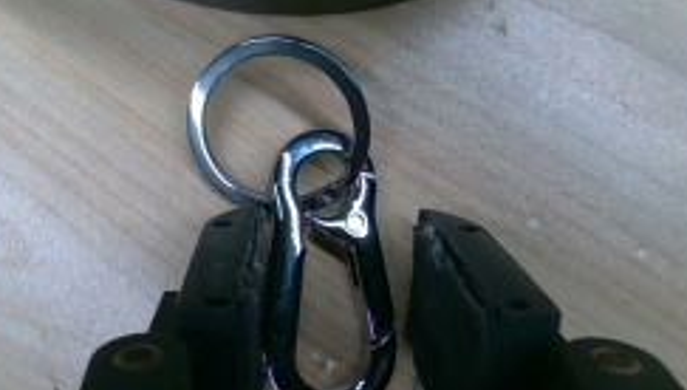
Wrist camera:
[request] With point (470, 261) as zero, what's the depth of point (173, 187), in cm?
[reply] 2.7 centimeters.
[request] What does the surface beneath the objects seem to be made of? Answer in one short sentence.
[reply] It seems to be made of light-coloured wood or a wood-look laminate.
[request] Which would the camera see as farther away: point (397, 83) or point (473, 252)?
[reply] Point (397, 83).
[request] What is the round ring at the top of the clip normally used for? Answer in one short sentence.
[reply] It is normally used to hold keys.
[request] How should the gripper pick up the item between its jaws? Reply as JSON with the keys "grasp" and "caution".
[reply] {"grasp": "Close the jaws on the two long sides of the clip's body", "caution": "The smooth, shiny surface may slip and the attached ring can swing, so grip firmly and lift slowly"}
